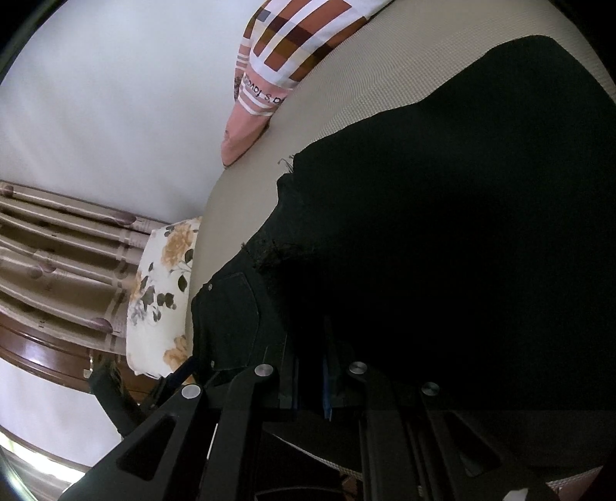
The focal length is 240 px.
Q1. Check: the pants at (462, 231) nearer than 50 mm to camera? Write 1 for yes and 0 for no. If something is missing from the image, reply none.
A1. 0

Q2. 500 mm — is the surface at (182, 370) closer than that to the camera? Write 1 for yes and 0 for no.
A2. 1

